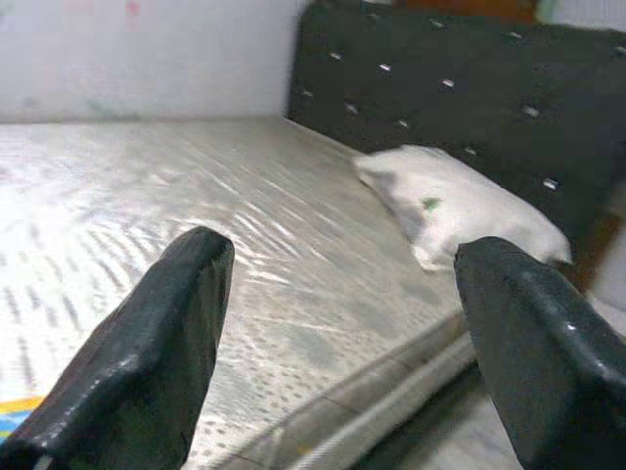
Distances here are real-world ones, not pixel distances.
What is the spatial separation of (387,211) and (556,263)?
0.426 metres

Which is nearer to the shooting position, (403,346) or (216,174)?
(403,346)

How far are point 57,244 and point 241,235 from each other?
1.111 feet

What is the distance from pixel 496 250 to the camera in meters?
0.091

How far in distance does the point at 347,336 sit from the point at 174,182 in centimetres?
64.8

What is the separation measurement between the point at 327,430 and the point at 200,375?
1.713ft

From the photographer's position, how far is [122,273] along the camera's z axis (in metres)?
0.688

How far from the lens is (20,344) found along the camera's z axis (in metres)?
0.526

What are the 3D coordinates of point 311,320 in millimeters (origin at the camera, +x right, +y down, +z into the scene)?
(-1, 150, 663)

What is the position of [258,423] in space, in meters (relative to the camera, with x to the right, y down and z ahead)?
(-0.065, 0.235, 0.485)

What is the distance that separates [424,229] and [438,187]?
0.132m

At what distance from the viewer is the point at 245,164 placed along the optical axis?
49.27 inches

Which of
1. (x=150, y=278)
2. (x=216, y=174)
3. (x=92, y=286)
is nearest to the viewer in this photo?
(x=150, y=278)

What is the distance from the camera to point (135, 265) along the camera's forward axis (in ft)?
2.332

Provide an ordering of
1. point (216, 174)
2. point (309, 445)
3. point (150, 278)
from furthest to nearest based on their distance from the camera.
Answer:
point (216, 174)
point (309, 445)
point (150, 278)

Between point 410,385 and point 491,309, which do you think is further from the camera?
point 410,385

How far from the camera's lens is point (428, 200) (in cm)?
97.7

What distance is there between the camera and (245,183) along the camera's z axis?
1117 mm

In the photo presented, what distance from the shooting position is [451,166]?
43.25 inches

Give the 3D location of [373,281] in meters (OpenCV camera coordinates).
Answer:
(0.121, 0.103, 0.795)

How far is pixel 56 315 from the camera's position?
579mm

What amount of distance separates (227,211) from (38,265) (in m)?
0.393
